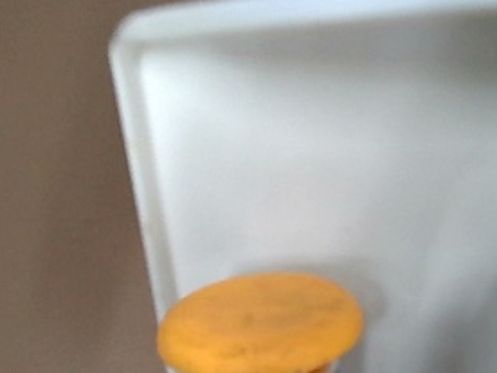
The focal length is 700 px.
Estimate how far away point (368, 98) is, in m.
0.132
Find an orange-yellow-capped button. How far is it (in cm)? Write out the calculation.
Location: (249, 332)
Edges: (167, 364), (355, 302)
Span in the image = √((355 − 167)² + (364 − 302)²) = 198 px
Physical span ≈ 3.3 cm
Distance from the camera = focal length × physical span / span in the image = 700 × 3.3 / 198 = 11.7 cm
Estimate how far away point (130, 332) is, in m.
0.404
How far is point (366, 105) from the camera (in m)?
0.132
